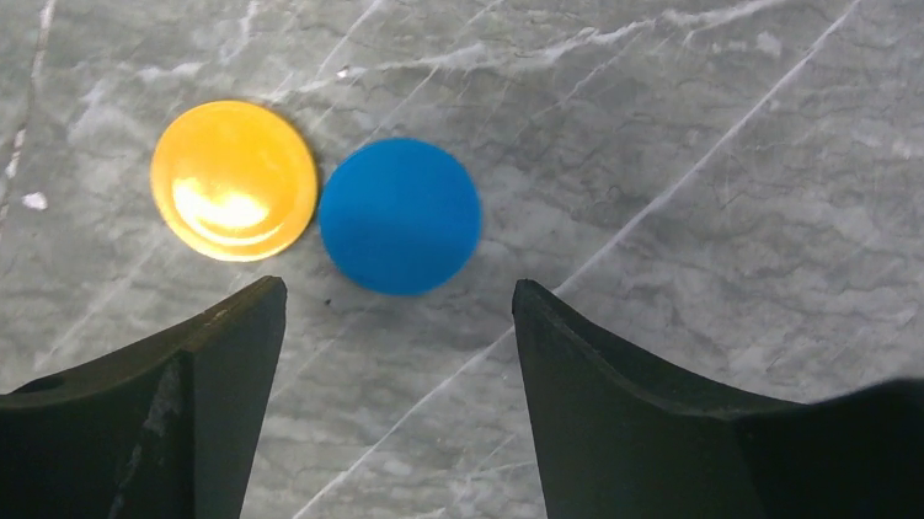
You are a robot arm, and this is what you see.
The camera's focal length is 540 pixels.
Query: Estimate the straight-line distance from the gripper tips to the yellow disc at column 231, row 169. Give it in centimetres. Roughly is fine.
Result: 6 centimetres
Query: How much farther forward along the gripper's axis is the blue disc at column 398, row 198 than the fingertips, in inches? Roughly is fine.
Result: 1 inch
